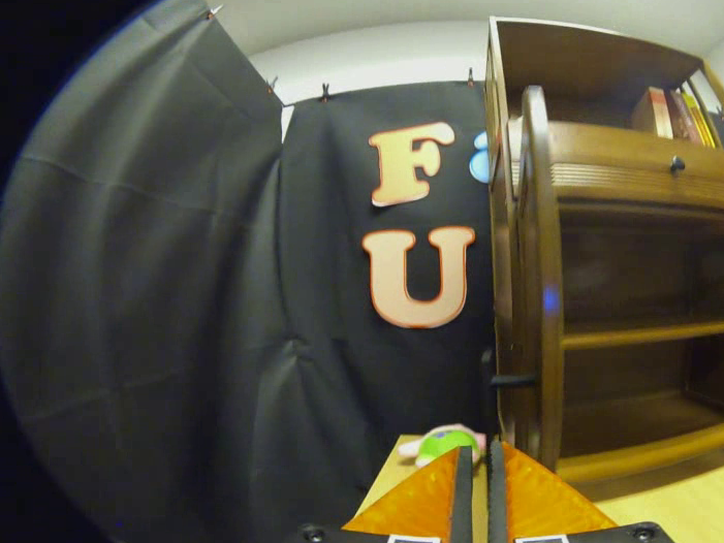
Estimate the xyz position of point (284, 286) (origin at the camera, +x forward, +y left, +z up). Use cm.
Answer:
(114.1, 27.5, -5.4)

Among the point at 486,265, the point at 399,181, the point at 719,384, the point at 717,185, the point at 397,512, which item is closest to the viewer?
the point at 397,512

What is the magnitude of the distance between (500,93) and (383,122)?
74.8cm

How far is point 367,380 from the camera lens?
108.9cm

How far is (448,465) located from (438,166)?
1.060 m

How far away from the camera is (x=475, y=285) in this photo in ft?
3.114

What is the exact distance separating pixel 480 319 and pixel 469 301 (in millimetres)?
71

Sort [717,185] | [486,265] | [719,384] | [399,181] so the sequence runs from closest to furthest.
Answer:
[717,185] → [719,384] → [486,265] → [399,181]

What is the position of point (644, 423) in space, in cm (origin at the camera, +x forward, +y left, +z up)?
(48.9, -64.3, -42.4)

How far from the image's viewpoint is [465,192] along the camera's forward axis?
3.224 feet

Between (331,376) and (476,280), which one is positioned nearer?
(476,280)

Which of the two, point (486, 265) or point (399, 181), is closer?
point (486, 265)

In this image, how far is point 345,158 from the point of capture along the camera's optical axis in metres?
1.175

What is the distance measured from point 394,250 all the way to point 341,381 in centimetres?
54.1

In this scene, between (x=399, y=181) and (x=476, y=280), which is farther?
(x=399, y=181)

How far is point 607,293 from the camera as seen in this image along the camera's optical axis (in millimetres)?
705

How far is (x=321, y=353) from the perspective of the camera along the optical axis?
1.108m

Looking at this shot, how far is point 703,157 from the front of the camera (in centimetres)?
32.2

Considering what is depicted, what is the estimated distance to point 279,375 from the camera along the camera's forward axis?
0.974 metres

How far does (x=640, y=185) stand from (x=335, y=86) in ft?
4.586

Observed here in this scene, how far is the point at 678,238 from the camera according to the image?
623 millimetres

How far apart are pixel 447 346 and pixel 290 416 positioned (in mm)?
568

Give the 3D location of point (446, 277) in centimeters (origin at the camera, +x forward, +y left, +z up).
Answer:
(98.3, -25.7, -1.9)
